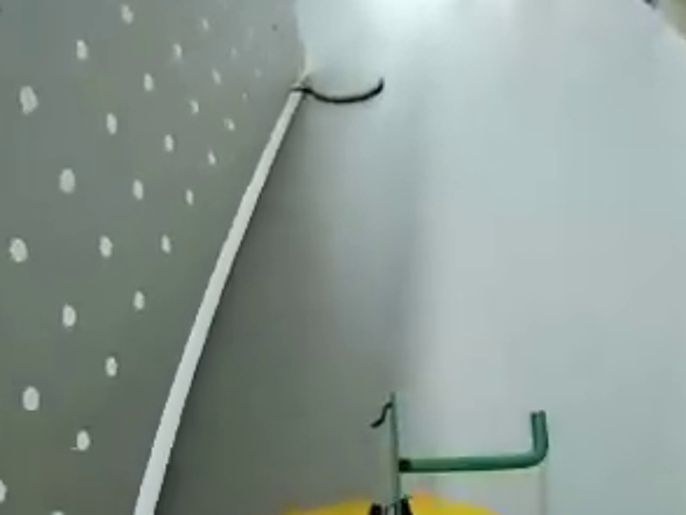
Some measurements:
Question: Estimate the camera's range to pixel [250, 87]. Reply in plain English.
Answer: About 248 mm.

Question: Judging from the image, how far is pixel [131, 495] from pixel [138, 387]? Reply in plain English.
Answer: Around 39 mm.

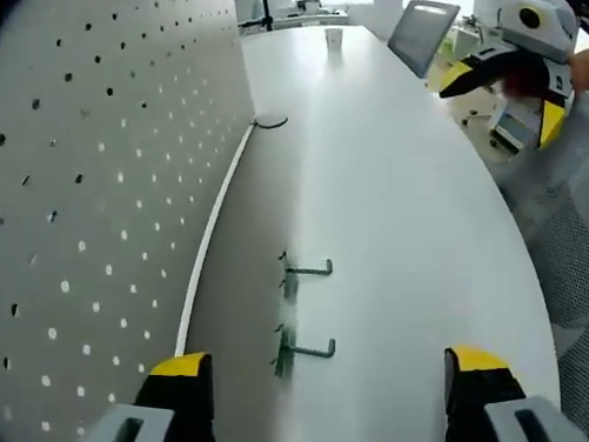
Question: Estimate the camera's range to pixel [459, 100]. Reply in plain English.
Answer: About 1918 mm.

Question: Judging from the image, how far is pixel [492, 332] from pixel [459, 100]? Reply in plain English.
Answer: Around 2677 mm.

